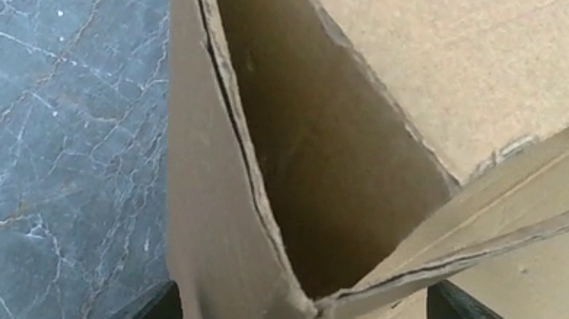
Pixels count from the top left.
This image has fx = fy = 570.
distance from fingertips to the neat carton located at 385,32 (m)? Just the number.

0.090

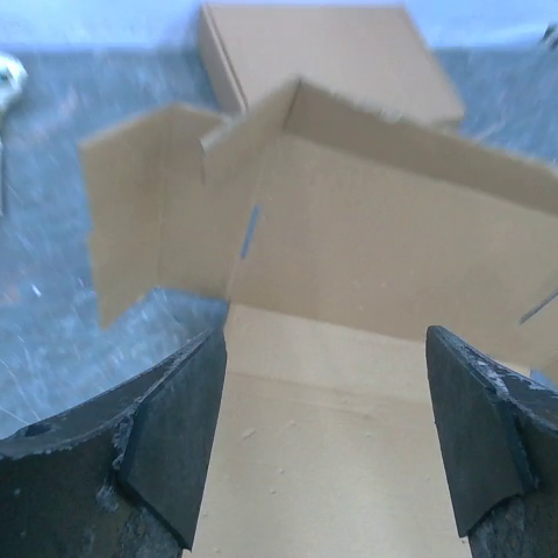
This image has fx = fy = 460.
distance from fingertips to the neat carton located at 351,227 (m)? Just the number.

0.193

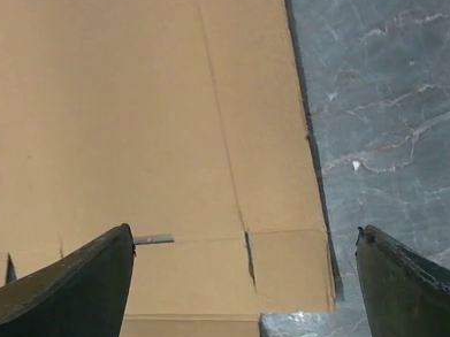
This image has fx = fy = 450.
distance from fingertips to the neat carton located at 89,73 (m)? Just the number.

0.254

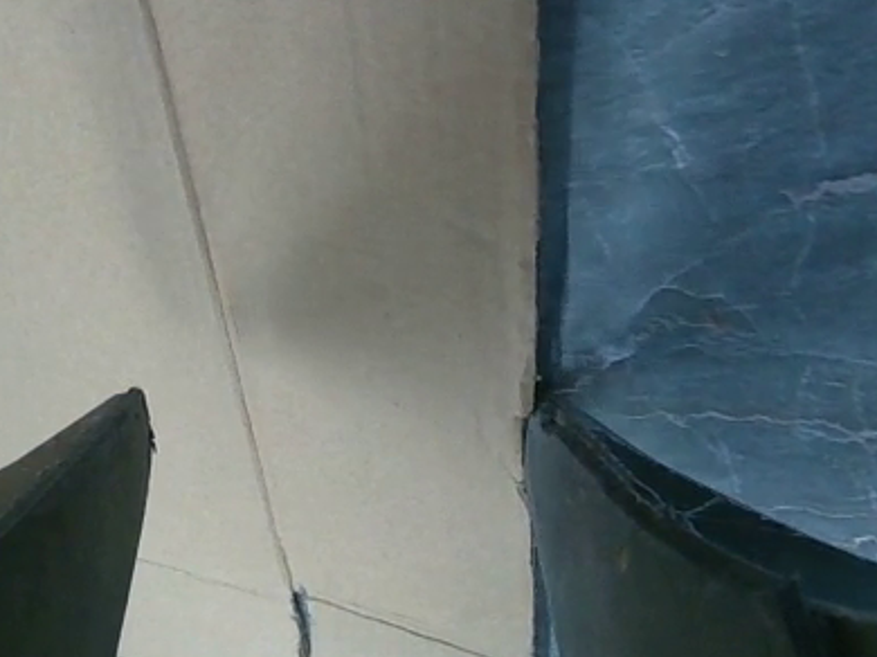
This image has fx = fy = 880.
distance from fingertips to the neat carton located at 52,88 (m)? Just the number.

0.073

